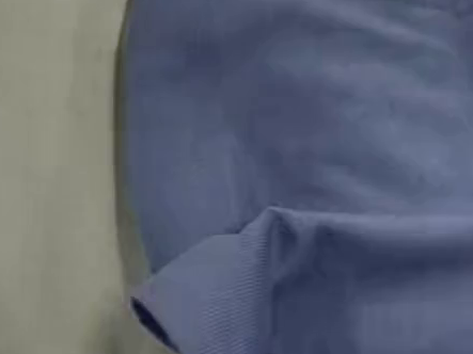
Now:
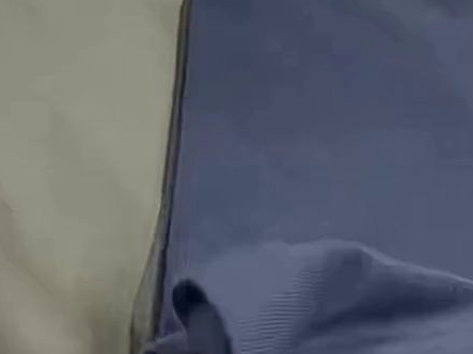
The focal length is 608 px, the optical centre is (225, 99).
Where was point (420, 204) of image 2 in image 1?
out of view
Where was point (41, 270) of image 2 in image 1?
out of view
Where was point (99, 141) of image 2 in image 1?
out of view
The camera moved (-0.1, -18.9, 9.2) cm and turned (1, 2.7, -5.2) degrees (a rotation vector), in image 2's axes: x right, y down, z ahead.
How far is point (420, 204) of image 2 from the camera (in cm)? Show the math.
In image 1: out of view, so can't triangulate
Depth ≈ 16.5 cm
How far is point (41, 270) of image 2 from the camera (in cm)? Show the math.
In image 1: out of view, so can't triangulate
Depth ≈ 14.3 cm
